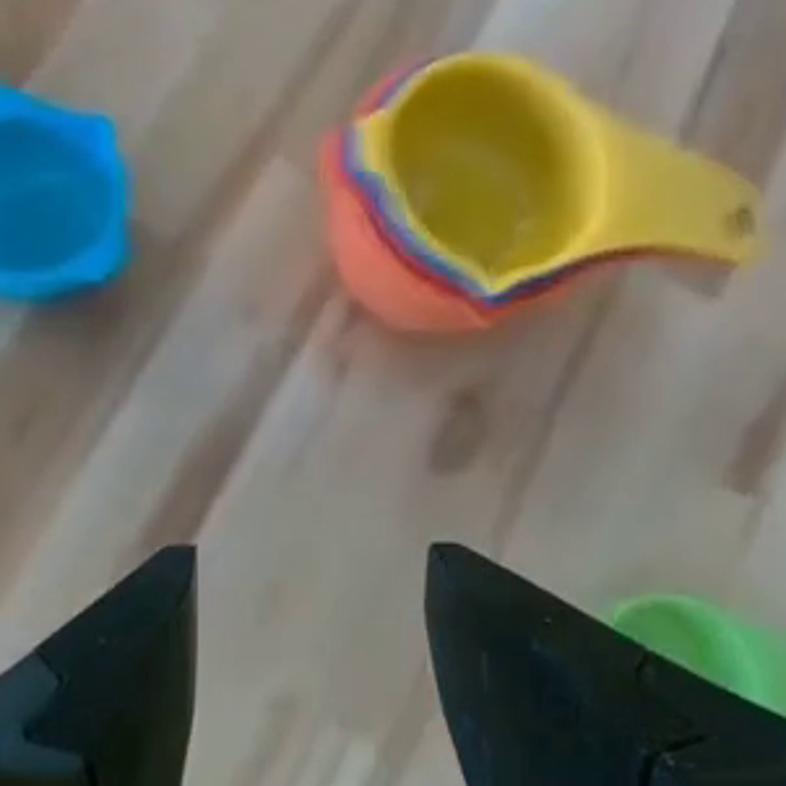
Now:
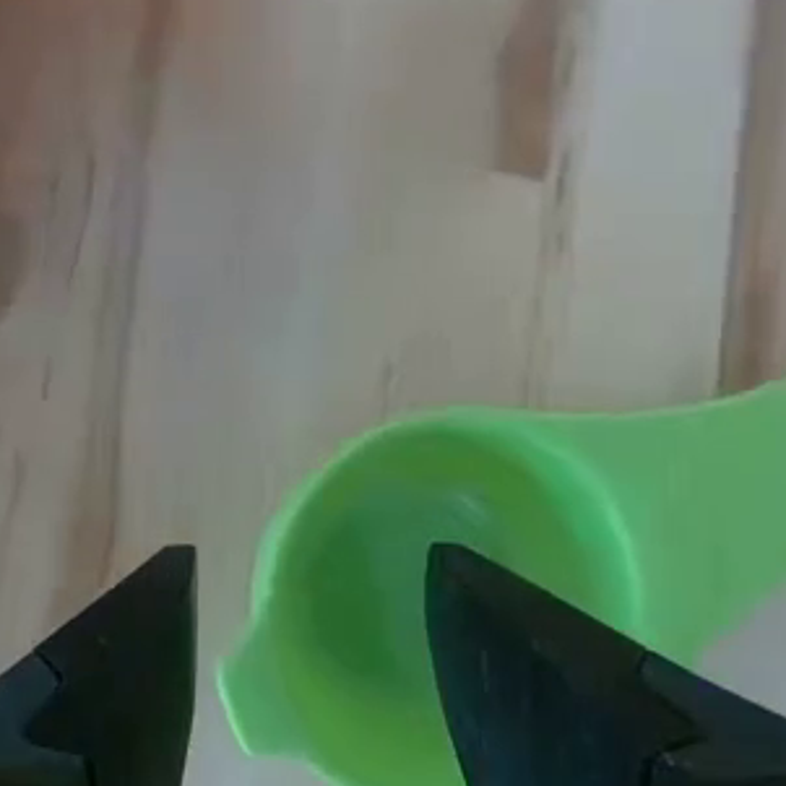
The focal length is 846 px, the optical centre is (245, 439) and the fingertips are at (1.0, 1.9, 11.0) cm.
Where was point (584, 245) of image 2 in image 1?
[762, 542]
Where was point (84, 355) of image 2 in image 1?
[495, 505]
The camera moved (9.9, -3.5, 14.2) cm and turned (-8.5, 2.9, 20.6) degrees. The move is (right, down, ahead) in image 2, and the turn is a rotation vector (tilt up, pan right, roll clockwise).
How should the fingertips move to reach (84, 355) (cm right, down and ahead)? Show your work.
In image 1: (495, 505)
Lens distortion: small
With the camera's turn undone = (495, 505) rotated by (8.5, -2.9, -20.6) degrees = (436, 298)
Shift in x = 436 - 84 = 352 px
Pixels from centre = 436 - 245 = 191 px
Depth = (focal length × move right - pixels from centre × move ahead) / shift = (846 × 9.9 - 191 × 14.2) / 352 = (8375.4 - 2712.2) / 352 = 5663.2 / 352 = 16.1 cm
Right of the camera = (x - centre x) × depth / focal length = (84 - 245) × 16.1 / 846 = -3.1 cm
Down from the camera = (y - centre y) × depth / focal length = (355 - 439) × 16.1 / 846 = -1.6 cm
From the fingertips = (right, down, depth) - fingertips = (-3.1, -1.6, 16.1) - (1.0, 1.9, 11.0) = (-4.1, -3.5, 5.1) cm
If I closed now, would that point be between the fingertips? no
